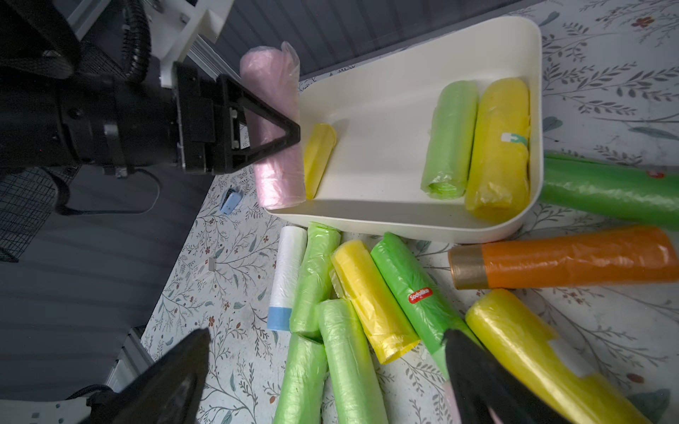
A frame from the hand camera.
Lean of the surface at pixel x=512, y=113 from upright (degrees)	76
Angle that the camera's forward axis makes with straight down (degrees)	39
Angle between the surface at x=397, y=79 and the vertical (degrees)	1
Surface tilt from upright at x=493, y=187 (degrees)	82
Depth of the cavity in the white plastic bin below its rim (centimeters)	7.5
